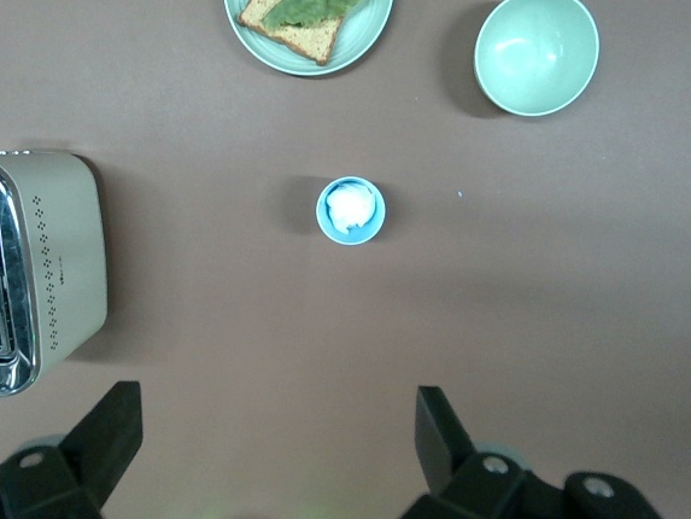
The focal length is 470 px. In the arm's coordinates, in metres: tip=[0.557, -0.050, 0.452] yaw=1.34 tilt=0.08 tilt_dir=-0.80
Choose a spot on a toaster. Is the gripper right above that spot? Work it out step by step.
Toaster: pixel (11, 217)
Spot straight below the gripper: (315, 228)
Error right in the image ~ -0.287 m
Error up in the image ~ 0.038 m
Image right, in the arm's axes = (cos(yaw), sin(yaw)) = (cos(1.34), sin(1.34)) = (0.229, 0.973)
Image up, in the arm's axes = (-sin(yaw), cos(yaw)) = (-0.973, 0.229)
Move = error right * image right + error up * image up = -0.287 * (0.229, 0.973) + 0.038 * (-0.973, 0.229) = (-0.103, -0.271) m
New position = tip + move = (0.557, -0.050) + (-0.103, -0.271) = (0.454, -0.321) m
Distance to move = sqrt((-0.103)**2 + (-0.271)**2) = 0.290 m
Lined up (within 0.02 m)? 0.290 >= 0.02, so no
